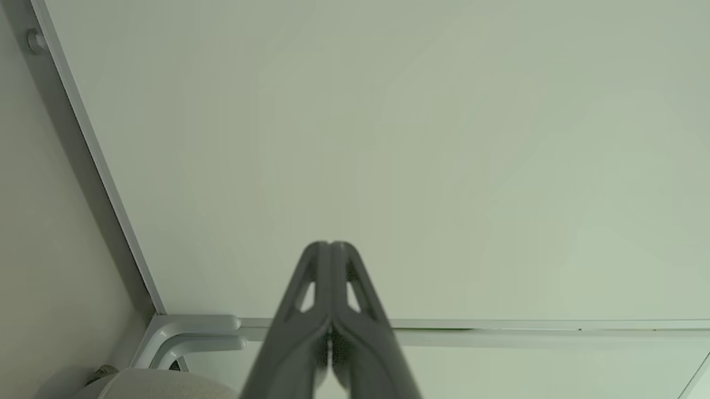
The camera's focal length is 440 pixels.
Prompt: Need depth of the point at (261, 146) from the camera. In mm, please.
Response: 737

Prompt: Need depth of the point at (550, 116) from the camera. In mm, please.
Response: 668

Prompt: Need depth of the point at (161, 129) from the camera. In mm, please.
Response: 724

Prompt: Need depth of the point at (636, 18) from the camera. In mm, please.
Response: 597

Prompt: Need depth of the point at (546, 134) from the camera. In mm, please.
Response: 682

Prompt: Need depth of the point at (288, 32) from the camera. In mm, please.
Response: 658

